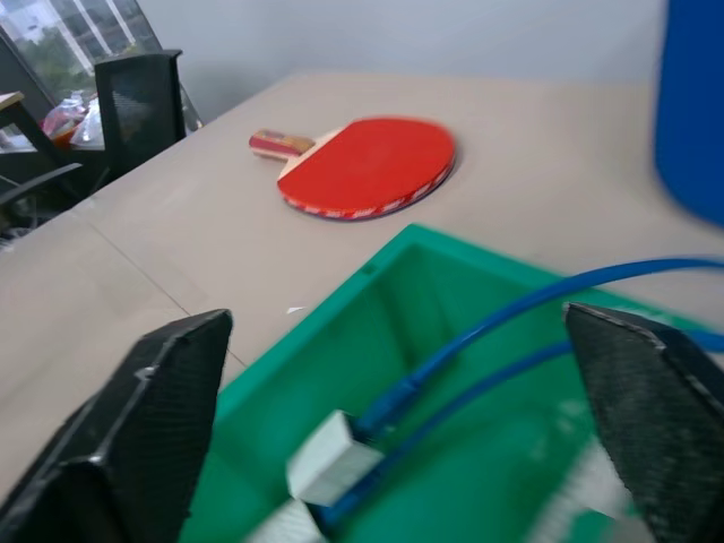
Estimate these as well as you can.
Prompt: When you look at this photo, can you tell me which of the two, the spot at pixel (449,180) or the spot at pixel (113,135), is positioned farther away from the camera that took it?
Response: The spot at pixel (113,135)

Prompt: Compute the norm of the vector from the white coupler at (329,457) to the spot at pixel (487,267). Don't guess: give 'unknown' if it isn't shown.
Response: 95 mm

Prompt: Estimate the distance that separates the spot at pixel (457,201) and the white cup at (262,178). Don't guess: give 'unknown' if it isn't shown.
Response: unknown

